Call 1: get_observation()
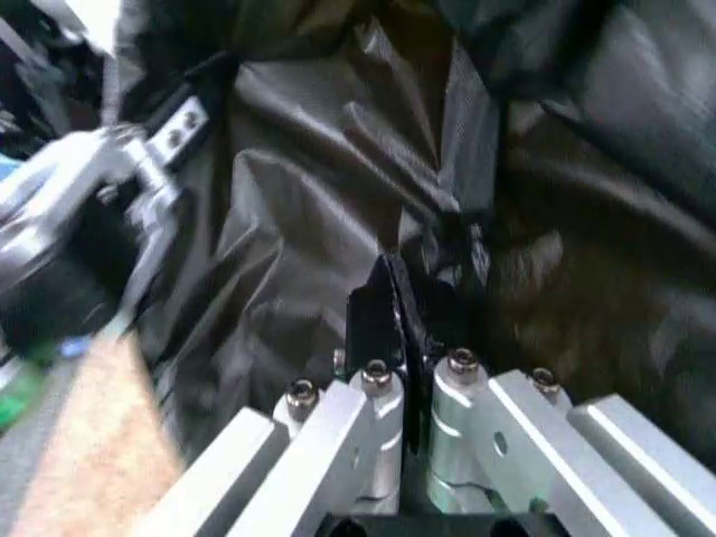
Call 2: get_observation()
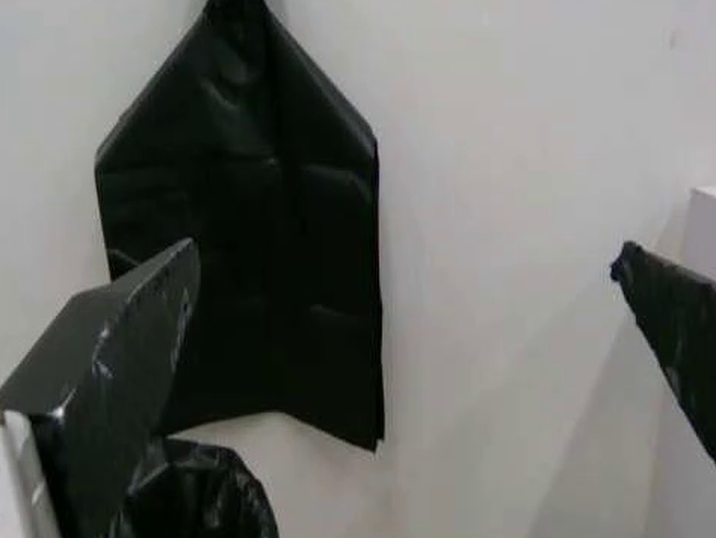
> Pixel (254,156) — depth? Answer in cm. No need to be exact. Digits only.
52
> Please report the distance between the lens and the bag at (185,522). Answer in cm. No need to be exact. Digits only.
43
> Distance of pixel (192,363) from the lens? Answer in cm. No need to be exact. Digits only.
56
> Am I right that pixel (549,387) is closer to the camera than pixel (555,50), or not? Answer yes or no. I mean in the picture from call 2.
No.
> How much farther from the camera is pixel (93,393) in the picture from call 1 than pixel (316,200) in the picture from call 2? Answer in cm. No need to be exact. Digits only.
12
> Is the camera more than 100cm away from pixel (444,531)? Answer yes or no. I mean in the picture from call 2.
No.
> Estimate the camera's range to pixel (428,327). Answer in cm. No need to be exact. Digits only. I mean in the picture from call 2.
57
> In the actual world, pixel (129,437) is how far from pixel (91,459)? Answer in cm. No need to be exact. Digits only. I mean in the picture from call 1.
7
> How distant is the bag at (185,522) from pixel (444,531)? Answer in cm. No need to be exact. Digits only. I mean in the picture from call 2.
35
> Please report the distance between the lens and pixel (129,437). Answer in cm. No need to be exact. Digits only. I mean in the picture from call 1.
57
